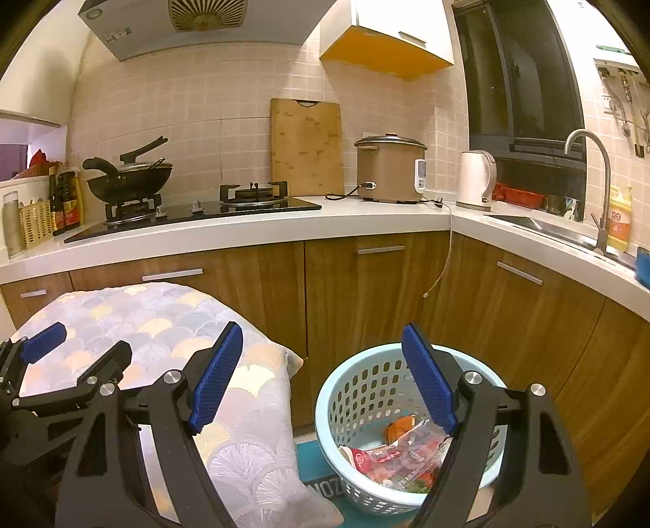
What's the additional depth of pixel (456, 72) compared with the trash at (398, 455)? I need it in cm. The gap is 61.9 cm.
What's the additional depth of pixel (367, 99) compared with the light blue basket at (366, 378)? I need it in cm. The gap is 66.8 cm.
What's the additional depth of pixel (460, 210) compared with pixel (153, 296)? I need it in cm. The gap is 39.4 cm.
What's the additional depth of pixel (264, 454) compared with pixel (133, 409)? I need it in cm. The gap is 10.5 cm.
